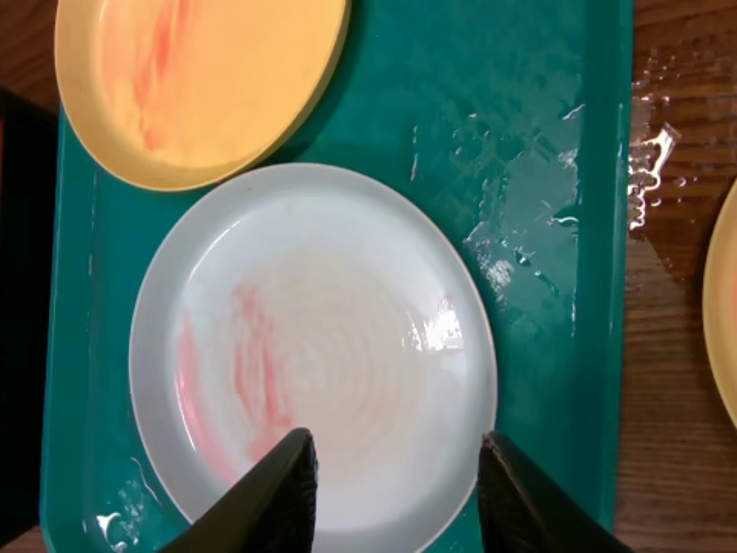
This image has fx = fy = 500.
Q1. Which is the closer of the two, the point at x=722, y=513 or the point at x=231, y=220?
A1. The point at x=722, y=513

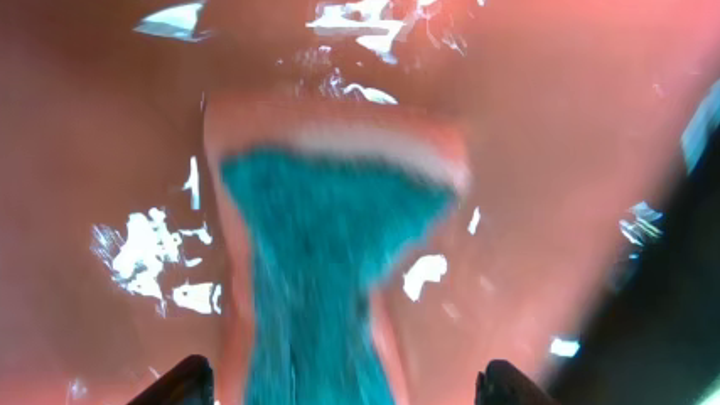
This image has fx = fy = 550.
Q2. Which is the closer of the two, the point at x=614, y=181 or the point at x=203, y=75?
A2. The point at x=203, y=75

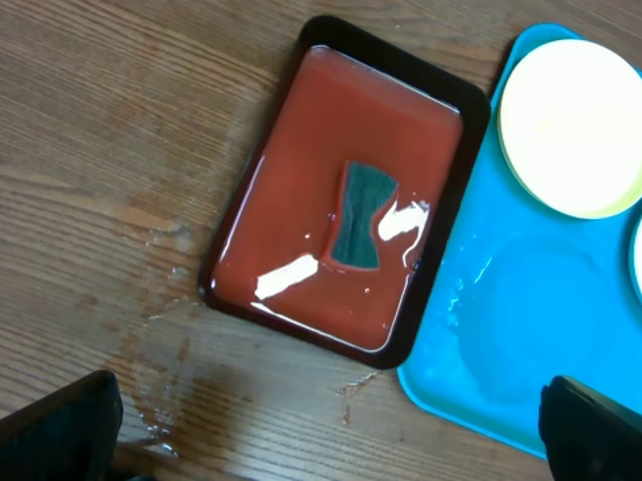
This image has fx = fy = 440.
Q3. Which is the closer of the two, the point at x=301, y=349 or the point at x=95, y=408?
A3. The point at x=95, y=408

